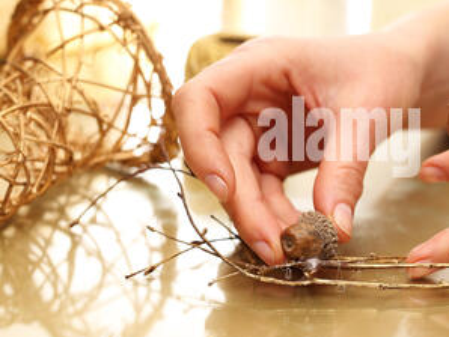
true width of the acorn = 18 mm
